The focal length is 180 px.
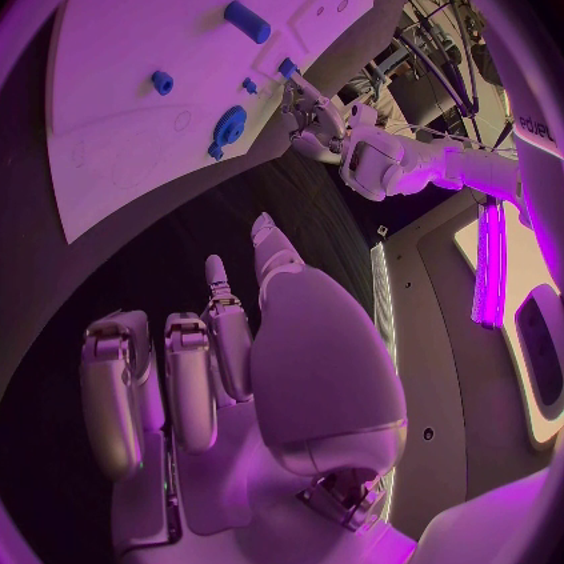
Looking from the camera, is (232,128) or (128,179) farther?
(232,128)

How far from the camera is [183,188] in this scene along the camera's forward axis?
28.7cm

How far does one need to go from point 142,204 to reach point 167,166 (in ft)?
0.217

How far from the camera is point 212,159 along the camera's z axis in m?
0.286

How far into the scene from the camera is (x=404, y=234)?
2598 mm

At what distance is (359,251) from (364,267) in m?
0.193

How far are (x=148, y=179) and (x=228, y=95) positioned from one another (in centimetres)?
13.5

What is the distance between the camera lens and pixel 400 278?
2097 millimetres

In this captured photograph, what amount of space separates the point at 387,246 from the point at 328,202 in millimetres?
1371

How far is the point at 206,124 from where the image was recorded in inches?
7.65

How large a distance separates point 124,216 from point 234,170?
0.319m

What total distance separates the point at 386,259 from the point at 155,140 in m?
2.956

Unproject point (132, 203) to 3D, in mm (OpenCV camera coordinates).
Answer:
(-199, -90, 182)

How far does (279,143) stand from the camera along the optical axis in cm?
58.0

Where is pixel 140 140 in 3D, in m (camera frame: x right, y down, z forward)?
(-0.134, -0.115, 0.121)

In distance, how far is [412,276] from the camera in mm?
1973

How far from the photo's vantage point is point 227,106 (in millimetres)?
198

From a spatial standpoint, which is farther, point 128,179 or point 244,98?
point 244,98

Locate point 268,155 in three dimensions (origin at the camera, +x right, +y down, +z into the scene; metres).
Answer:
(-0.042, -0.374, 0.603)

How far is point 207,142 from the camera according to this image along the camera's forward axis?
0.229 m
